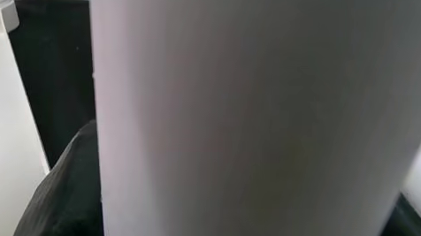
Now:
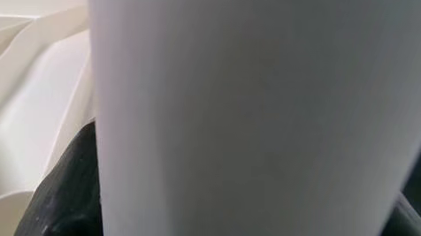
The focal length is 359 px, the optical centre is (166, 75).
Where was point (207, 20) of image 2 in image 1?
out of view
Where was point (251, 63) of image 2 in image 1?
out of view
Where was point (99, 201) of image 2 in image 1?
on the gripper
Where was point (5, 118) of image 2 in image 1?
out of view
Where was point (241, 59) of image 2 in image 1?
out of view
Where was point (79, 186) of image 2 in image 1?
on the gripper
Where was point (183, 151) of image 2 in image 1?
out of view
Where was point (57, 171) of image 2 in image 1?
on the gripper
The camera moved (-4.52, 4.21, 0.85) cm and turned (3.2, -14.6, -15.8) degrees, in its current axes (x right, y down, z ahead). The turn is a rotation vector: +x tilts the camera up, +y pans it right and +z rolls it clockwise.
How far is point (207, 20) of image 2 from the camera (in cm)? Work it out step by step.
Match in image 1: out of view, so can't triangulate
Depth by eye ≈ 4.9 cm
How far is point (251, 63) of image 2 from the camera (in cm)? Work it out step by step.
Match in image 1: out of view, so can't triangulate
Depth by eye ≈ 5.0 cm
